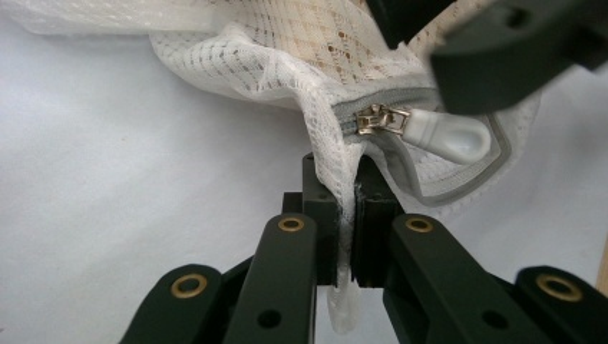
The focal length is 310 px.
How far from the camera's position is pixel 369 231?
7.8cm

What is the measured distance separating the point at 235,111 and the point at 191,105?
2.1 cm

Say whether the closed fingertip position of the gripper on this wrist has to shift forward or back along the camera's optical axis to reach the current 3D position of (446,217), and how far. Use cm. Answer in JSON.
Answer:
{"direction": "forward", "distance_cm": 3.9}

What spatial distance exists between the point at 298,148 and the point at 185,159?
5.3 cm

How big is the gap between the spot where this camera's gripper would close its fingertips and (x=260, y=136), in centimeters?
5.4

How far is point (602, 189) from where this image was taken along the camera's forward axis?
0.606 feet

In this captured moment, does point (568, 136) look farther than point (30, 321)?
Yes

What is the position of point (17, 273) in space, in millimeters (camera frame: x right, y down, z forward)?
(-99, 35, 107)

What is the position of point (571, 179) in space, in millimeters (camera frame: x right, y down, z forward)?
(160, 5, 183)

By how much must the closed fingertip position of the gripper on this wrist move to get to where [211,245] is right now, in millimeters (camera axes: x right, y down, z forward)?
(-47, 23, 12)

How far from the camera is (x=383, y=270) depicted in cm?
8.0

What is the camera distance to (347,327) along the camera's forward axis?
10.4cm

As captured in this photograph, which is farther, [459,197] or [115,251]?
[459,197]

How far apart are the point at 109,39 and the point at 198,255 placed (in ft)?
0.40

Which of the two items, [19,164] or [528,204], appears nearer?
[19,164]

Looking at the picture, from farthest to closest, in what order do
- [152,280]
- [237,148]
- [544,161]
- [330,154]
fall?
[544,161] → [237,148] → [152,280] → [330,154]

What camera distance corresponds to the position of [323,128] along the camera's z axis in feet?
0.28

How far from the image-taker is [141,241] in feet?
0.39

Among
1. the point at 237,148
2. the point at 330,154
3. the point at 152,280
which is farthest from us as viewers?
the point at 237,148

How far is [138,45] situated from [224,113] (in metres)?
0.06

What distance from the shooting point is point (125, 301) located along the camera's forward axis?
110 mm

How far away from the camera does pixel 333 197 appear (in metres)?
0.08

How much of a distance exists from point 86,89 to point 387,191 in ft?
0.47

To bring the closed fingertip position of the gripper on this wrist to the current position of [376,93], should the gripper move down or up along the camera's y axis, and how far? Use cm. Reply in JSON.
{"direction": "up", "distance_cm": 3.1}

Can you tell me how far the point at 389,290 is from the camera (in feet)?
0.25

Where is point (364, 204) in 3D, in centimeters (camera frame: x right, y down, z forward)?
(1.5, 0.8, 7.6)

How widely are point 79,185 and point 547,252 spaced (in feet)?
0.72
